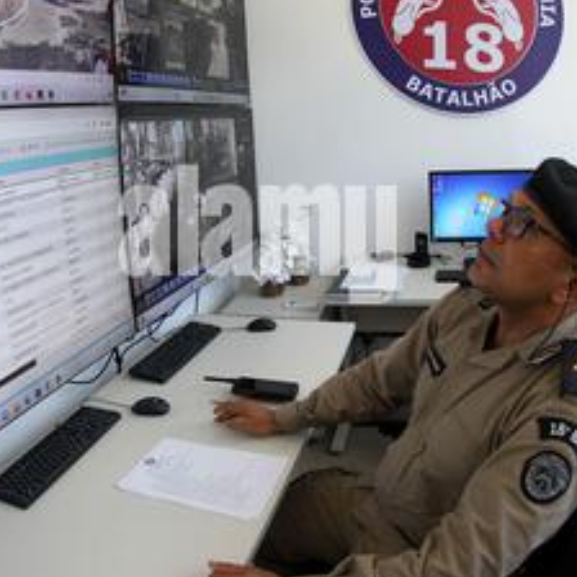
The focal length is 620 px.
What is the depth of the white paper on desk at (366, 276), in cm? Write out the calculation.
Opposite edges: (341, 283), (399, 282)
True size: about 26.8 cm
Size in pixels = sqrt((399 - 341)^2 + (283 - 282)^2) = 58 px
Distance from the camera = focal length * true size / size in pixels = 620 * 26.8 / 58 = 286.5 cm
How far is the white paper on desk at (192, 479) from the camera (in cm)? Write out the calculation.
Opposite edges: (131, 466), (278, 495)
True size: about 32.3 cm
Size in pixels = sqrt((278 - 131)^2 + (495 - 466)^2) = 150 px
Distance from the camera = focal length * true size / size in pixels = 620 * 32.3 / 150 = 133.5 cm
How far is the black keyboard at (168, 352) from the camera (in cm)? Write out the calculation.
Opposite edges: (140, 380), (210, 323)
True size: about 29.0 cm
Size in pixels = sqrt((210 - 140)^2 + (380 - 323)^2) = 90 px
Distance from the camera = focal length * true size / size in pixels = 620 * 29.0 / 90 = 199.8 cm
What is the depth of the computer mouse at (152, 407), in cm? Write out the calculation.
Opposite edges: (130, 408), (170, 408)
True size: about 10.6 cm
Size in pixels = 170 - 130 = 40 px
Distance from the camera = focal length * true size / size in pixels = 620 * 10.6 / 40 = 164.3 cm
